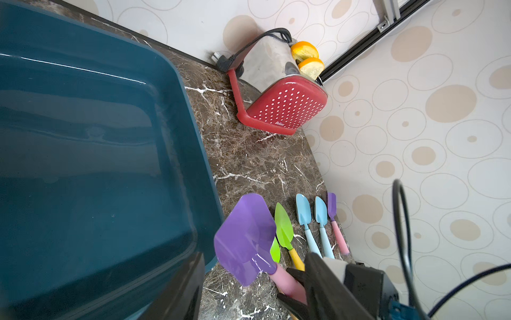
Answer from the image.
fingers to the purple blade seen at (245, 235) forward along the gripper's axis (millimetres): 70
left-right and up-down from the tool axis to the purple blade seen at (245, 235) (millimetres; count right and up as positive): [-8, -61]
